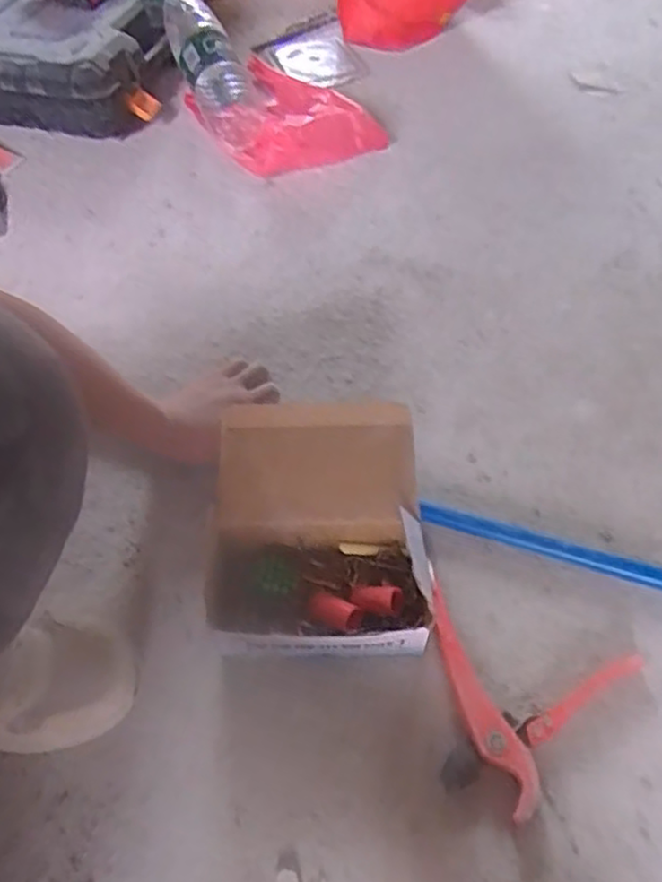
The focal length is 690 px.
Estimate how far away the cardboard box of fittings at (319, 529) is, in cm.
63.5
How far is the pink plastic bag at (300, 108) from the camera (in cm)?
109.0
